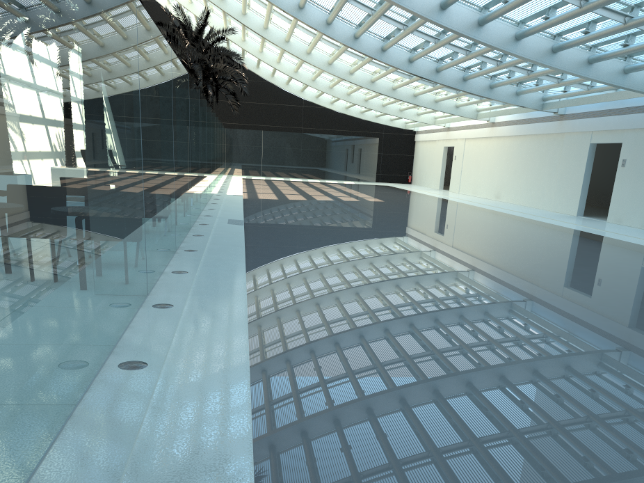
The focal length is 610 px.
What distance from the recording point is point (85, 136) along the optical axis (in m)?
3.79

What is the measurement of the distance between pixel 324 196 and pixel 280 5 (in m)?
6.66

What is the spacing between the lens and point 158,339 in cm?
470

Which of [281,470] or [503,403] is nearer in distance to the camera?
[281,470]

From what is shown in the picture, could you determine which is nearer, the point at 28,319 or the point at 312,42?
the point at 28,319

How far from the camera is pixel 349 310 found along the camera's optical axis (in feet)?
20.2

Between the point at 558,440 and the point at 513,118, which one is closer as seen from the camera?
the point at 558,440

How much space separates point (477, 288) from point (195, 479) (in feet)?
18.5

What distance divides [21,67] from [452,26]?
13627mm

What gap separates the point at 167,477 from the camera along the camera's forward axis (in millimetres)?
2658

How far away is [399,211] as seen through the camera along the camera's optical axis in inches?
740

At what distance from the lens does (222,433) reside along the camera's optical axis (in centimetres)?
318

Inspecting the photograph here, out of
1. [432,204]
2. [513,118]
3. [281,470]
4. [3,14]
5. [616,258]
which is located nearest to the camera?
[3,14]

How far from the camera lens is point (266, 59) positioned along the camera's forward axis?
106 ft

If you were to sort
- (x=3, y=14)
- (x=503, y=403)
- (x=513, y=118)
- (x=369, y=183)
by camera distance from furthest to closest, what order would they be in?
1. (x=369, y=183)
2. (x=513, y=118)
3. (x=503, y=403)
4. (x=3, y=14)

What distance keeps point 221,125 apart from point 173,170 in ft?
71.6

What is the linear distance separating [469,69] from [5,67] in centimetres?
2040

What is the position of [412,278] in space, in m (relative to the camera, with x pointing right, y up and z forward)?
(1.19, -0.49, 8.08)

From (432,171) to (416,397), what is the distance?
3349 cm

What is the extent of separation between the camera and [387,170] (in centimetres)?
4051

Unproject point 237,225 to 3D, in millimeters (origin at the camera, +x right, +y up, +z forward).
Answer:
(-1765, 322, 12986)

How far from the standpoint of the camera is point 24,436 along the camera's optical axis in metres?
2.50

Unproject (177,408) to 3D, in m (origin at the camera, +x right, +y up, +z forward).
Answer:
(-0.85, -0.97, 3.44)
